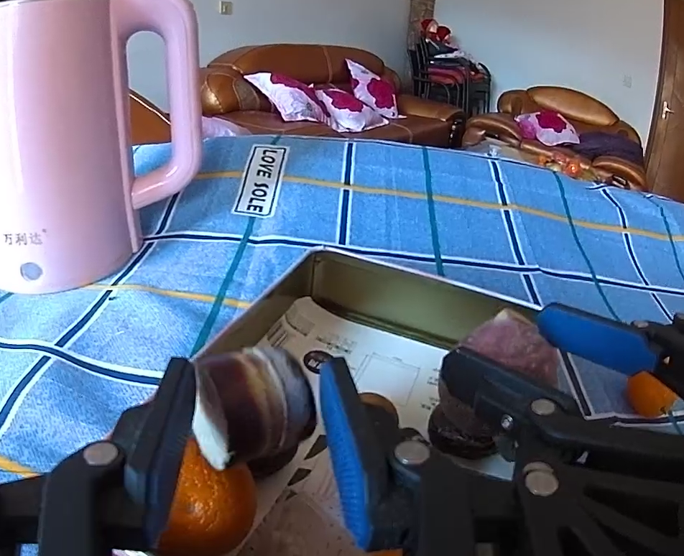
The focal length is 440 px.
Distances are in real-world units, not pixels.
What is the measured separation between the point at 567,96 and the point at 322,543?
4.065 metres

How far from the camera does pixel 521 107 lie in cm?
340.0

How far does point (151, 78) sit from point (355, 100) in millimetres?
1214

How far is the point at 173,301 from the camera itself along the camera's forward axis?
26.9 cm

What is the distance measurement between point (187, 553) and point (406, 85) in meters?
4.389

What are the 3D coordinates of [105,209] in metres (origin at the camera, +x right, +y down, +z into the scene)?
(-0.165, -0.048, 0.274)

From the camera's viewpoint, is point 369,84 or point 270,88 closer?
point 270,88

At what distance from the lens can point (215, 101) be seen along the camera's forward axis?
83.81 inches

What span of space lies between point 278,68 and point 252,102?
0.453m

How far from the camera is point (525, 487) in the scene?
0.071 metres

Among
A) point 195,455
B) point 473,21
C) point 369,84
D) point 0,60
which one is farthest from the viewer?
point 473,21

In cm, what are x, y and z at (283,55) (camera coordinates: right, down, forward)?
(-32.9, -142.1, 254.4)

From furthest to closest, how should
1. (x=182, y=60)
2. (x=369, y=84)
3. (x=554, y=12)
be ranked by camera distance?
(x=554, y=12)
(x=369, y=84)
(x=182, y=60)

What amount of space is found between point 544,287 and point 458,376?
0.741 feet

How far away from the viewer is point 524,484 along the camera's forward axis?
7.2cm

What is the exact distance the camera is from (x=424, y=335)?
0.271 metres

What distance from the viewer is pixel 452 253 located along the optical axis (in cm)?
35.4

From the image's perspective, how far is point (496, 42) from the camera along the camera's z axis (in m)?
3.666

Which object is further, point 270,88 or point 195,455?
point 270,88

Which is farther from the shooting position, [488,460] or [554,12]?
[554,12]

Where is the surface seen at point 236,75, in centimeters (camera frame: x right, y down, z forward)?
(-55.5, -113.3, 222.2)

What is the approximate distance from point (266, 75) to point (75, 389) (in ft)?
7.718

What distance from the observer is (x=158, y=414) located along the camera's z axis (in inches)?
3.33
